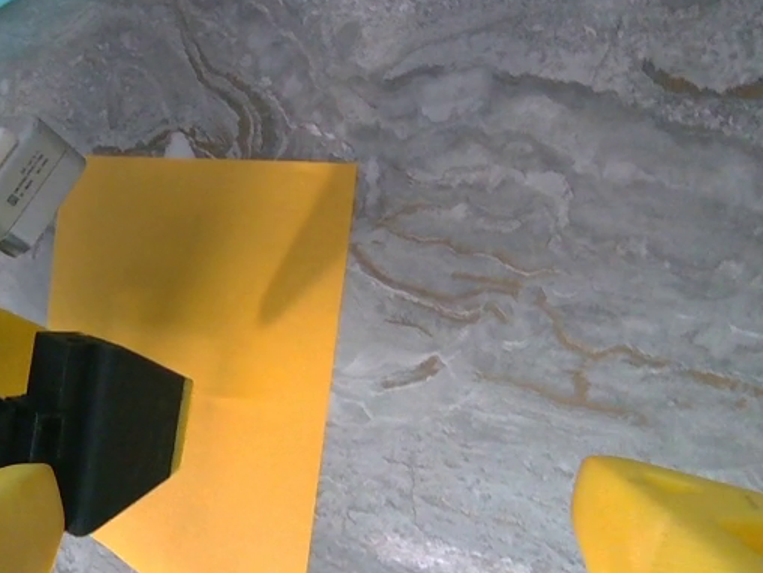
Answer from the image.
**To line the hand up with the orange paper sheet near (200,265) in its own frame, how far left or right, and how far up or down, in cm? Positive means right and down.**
-4.9, 3.8

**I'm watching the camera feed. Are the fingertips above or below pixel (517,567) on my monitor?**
above

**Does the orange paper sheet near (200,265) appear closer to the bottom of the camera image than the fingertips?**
no

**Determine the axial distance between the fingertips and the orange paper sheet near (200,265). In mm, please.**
165

